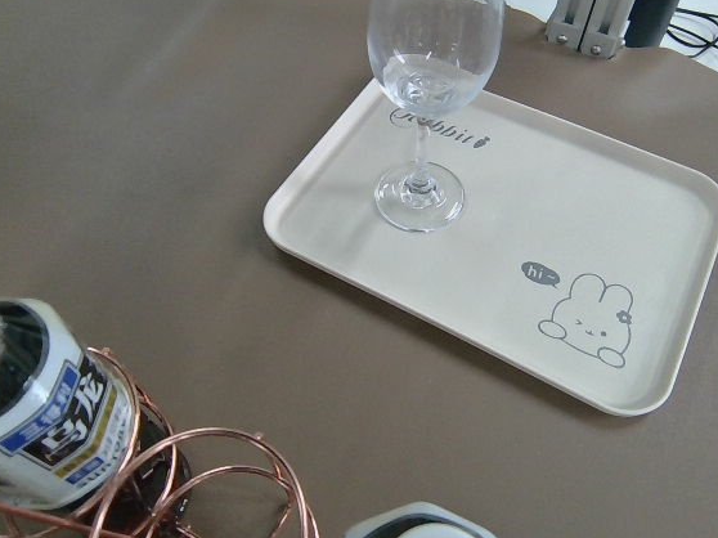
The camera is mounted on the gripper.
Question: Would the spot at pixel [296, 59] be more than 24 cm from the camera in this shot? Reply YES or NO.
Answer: YES

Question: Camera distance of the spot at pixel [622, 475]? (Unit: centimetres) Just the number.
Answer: 35.0

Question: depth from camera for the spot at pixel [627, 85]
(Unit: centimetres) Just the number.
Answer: 52.3

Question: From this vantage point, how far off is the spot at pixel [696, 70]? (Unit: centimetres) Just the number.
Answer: 52.9

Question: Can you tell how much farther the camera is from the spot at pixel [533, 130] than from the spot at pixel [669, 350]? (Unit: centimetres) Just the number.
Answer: 11.1

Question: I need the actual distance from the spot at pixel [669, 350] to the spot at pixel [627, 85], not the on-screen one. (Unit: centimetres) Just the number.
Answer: 26.0

